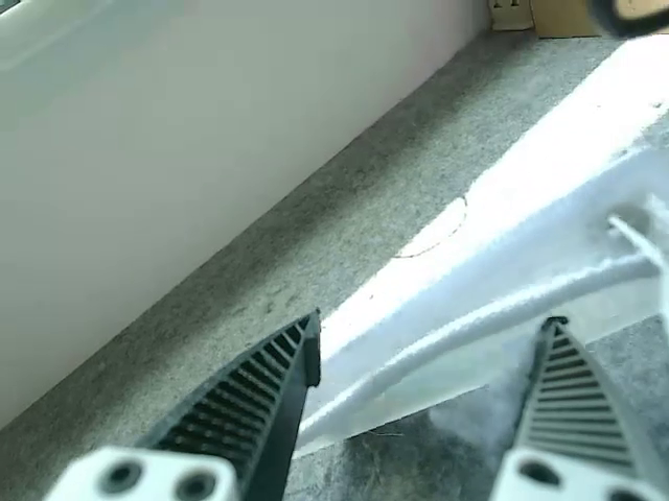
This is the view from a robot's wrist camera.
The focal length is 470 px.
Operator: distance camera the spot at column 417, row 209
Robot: 40.2 centimeters
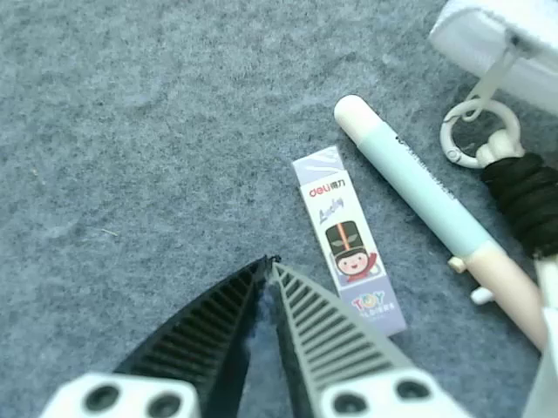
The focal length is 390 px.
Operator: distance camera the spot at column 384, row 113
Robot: 13.6 centimeters
